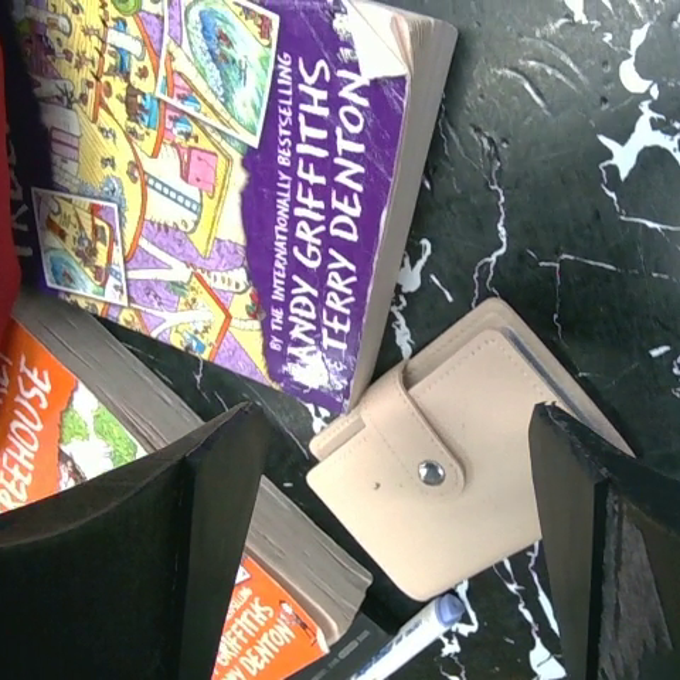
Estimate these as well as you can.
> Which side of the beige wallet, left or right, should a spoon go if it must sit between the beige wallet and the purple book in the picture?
Left.
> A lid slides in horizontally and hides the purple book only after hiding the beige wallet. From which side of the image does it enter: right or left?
Right.
